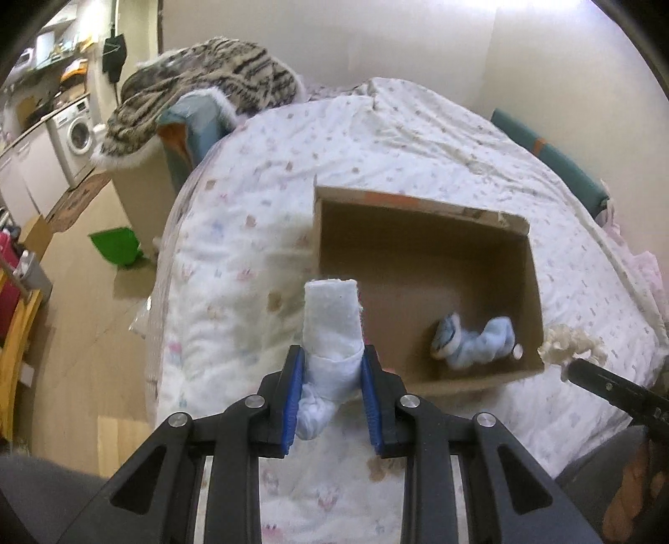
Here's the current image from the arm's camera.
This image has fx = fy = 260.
Is the striped blanket at pixel (201, 84) more distant from the camera than 20 centimetres? (yes/no) yes
How do the open cardboard box at pixel (418, 209) and the green bin at pixel (117, 245) compare, which is closer to the camera? the open cardboard box
What's farther from the viewpoint: the point at (328, 491) or the rolled white sock at pixel (333, 318)? the point at (328, 491)
What is the depth value of the point at (114, 211), in centimetres? Round it. about 111 centimetres
Could you check which is nearer to the camera, the patterned duvet at pixel (259, 201) or the point at (201, 244)? the point at (201, 244)
Distance from camera to the point at (177, 182): does it exceed 19 centimetres? (yes/no) yes
